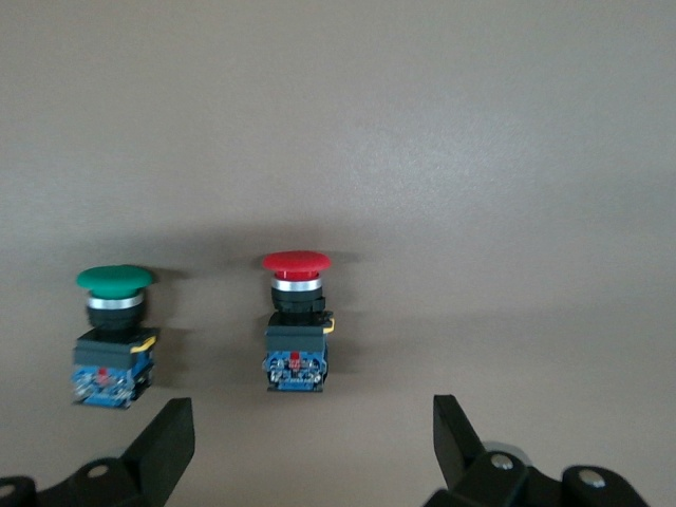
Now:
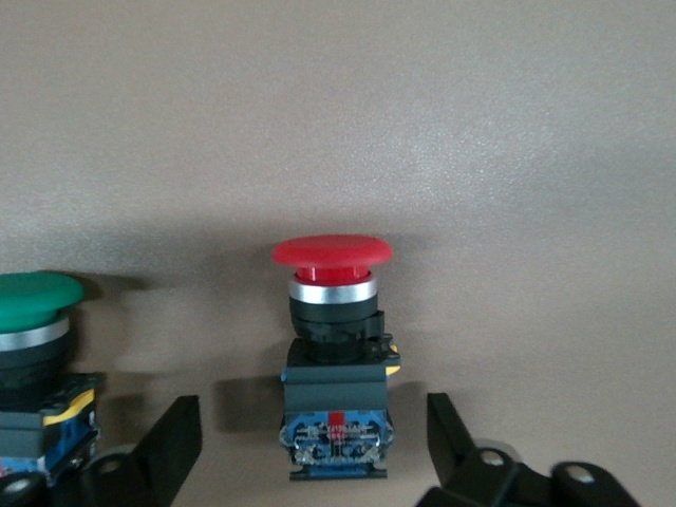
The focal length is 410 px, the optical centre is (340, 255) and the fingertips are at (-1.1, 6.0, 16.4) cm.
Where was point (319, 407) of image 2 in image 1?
[285, 349]
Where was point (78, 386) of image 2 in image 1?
[146, 333]
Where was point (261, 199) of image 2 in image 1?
[257, 221]
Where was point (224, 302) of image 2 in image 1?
[233, 288]
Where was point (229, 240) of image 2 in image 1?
[237, 250]
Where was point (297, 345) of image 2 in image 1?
[275, 315]
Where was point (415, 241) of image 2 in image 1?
[351, 256]
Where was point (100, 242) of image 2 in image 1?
[160, 248]
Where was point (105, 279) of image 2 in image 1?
[162, 271]
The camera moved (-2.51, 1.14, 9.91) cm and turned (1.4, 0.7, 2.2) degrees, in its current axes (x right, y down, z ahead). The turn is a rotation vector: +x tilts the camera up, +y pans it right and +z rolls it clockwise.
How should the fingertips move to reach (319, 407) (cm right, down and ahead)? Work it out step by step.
In image 1: (285, 349)
Lens distortion: small
Corrected for the turn = (285, 349) rotated by (-1.4, -0.7, -2.2) degrees = (283, 362)
Shift in y = 362 - 407 = -45 px
Pixels from centre = 362 - 255 = 107 px
Depth = (focal length * move down - pixels from centre * move ahead) / shift = (410 * 1.14 - 107 * 9.91) / (-45) = (467.4 - 1060.37) / (-45) = -592.97 / (-45) = 13.2 cm
Right of the camera = (x - centre x) * depth / focal length = (319 - 340) * 13.2 / 410 = -0.7 cm
Down from the camera = (y - centre y) * depth / focal length = (407 - 255) * 13.2 / 410 = 4.9 cm
From the fingertips = (right, down, depth) - fingertips = (-0.7, 4.9, 13.2) - (-1.1, 6.0, 16.4) = (0.4, -1.1, -3.2) cm
Is that point where the fingertips would close? maybe
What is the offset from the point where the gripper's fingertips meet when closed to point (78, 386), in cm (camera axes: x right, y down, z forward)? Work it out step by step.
In image 1: (146, 333)
Lens distortion: small
Corrected for the turn = (146, 333) rotated by (-1.4, -0.7, -2.2) degrees = (142, 352)
Shift in x = 142 - 78 = 64 px
Pixels from centre = 142 - 340 = -198 px
Depth = (focal length * move right - pixels from centre * move ahead) / shift = (410 * (-2.51) - (-198) * 9.91) / 64 = (-1029.1 - (-1962.18)) / 64 = 933.08 / 64 = 14.6 cm
Right of the camera ~ -9.5 cm
Down from the camera ~ 4.7 cm
From the fingertips = (right, down, depth) - fingertips = (-9.5, 4.7, 14.6) - (-1.1, 6.0, 16.4) = (-8.4, -1.3, -1.8) cm
Is that point where the fingertips would close? no
